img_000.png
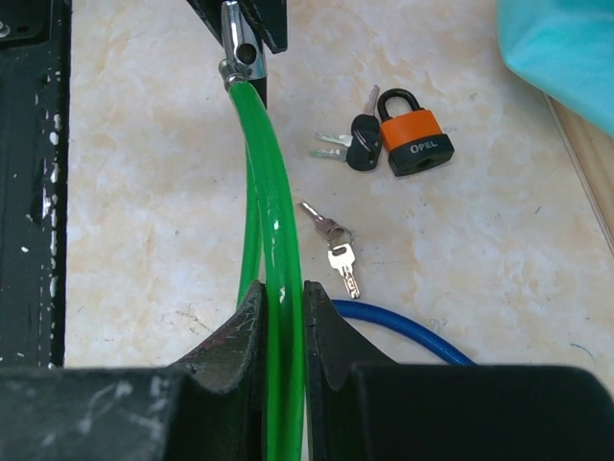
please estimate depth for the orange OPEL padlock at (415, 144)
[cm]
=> 30.5 cm.
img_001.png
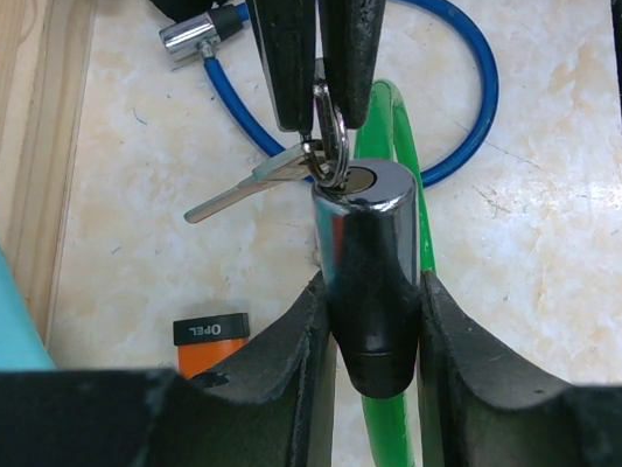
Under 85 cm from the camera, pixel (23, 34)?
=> Yes.
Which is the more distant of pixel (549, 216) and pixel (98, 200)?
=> Pixel (98, 200).
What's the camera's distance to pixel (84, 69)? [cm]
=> 42.0 cm.
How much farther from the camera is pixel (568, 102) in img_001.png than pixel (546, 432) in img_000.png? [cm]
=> 31.4 cm.
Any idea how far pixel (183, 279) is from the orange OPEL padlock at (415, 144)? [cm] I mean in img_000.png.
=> 19.8 cm.
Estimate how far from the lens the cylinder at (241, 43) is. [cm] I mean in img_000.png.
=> 21.3 cm.
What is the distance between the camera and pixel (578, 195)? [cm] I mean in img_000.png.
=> 31.6 cm.
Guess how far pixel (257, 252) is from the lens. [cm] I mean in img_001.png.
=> 36.1 cm.
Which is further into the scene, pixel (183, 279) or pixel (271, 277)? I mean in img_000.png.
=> Pixel (183, 279).
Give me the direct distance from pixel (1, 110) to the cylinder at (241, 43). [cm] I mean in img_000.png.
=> 26.3 cm.
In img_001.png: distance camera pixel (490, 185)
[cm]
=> 34.2 cm.
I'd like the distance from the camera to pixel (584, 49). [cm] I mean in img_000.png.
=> 28.2 cm.
